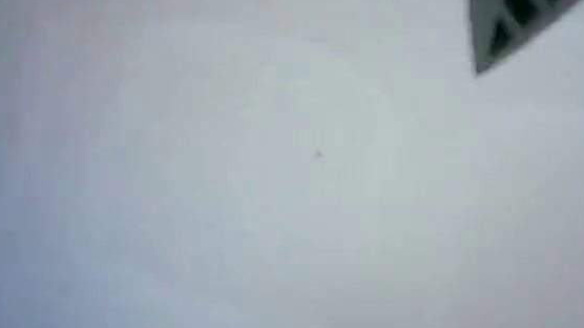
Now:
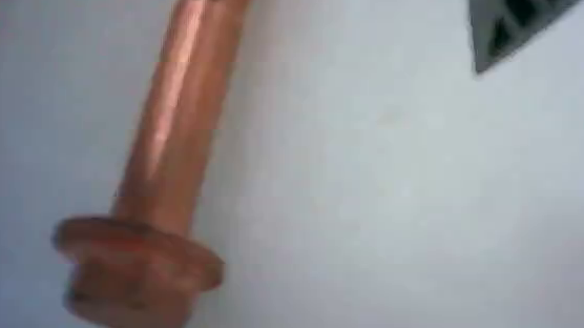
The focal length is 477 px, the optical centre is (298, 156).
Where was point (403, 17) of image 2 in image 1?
out of view
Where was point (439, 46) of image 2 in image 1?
out of view
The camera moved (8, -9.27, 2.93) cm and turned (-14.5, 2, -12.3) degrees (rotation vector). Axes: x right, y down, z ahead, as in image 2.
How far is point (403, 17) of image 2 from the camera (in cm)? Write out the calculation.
In image 1: out of view, so can't triangulate
Depth ≈ 12.5 cm
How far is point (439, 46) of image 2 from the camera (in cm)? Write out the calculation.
In image 1: out of view, so can't triangulate
Depth ≈ 12.8 cm
